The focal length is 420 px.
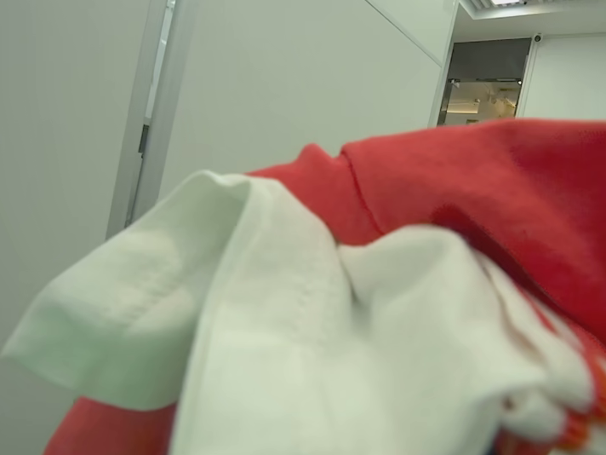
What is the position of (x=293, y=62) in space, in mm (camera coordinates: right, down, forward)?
(-21, -387, 985)

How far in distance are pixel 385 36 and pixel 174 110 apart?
0.72 m

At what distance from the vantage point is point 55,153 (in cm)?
68.6

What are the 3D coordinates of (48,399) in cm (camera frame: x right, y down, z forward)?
(-43.5, 29.5, 75.7)

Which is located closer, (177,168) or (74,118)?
(74,118)

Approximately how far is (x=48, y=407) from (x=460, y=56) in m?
4.83

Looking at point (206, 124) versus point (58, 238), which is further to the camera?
point (206, 124)

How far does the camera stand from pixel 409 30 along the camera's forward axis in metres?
1.29

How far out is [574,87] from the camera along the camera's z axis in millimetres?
3810

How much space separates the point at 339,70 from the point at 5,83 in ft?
2.42

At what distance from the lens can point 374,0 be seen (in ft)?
3.73

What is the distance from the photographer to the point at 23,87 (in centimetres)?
63.6

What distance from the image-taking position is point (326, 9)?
102.2 centimetres

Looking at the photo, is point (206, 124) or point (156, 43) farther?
point (206, 124)

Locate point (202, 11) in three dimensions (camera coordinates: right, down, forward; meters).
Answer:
(-0.187, -0.409, 0.805)

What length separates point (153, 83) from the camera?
772 millimetres

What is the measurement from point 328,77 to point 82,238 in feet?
2.24

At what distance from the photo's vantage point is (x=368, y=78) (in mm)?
1192

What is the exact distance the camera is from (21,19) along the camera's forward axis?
616 mm

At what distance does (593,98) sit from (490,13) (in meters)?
1.36

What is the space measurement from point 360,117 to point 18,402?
999 mm
